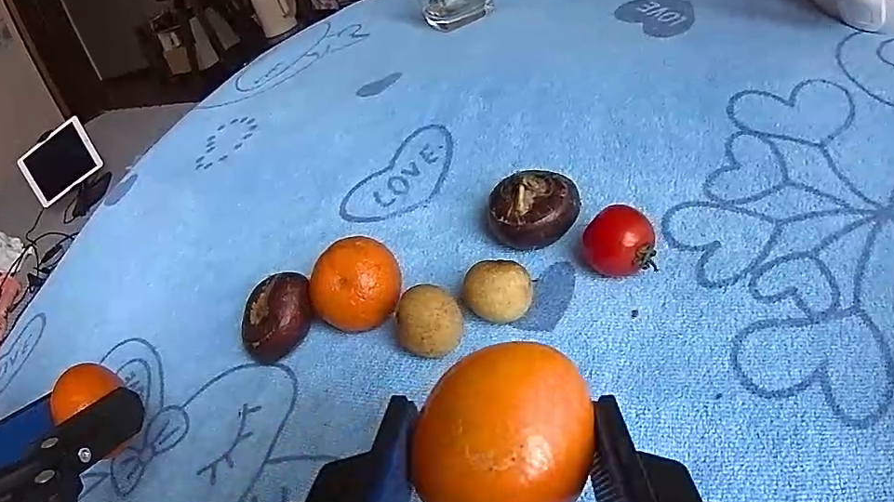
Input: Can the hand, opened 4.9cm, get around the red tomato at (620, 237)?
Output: Yes
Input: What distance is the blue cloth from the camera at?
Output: 17.9cm
